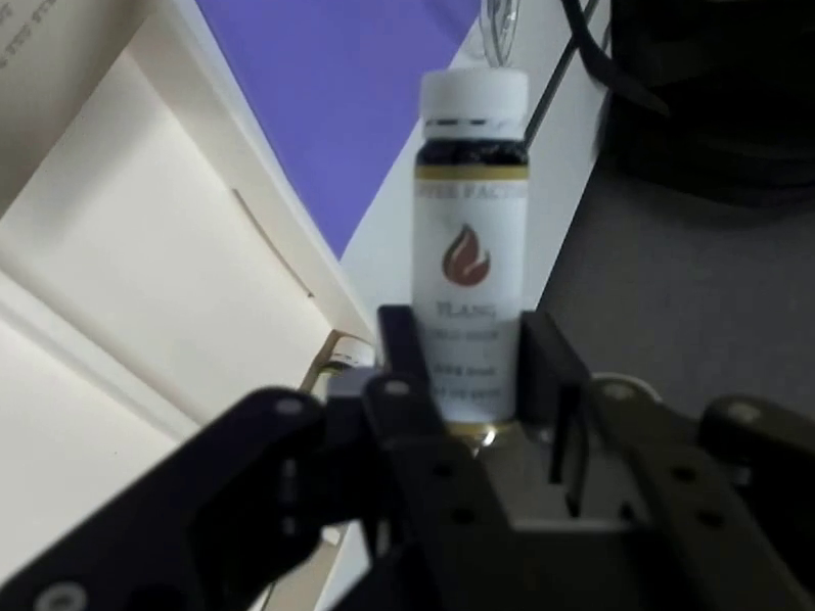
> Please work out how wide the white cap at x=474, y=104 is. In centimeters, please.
1.4 cm.
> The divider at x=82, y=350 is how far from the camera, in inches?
9.4 in.
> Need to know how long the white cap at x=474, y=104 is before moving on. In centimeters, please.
2.2 cm.
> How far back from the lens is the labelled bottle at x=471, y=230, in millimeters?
154 mm.
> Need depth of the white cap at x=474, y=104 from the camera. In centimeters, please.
15.1 cm.
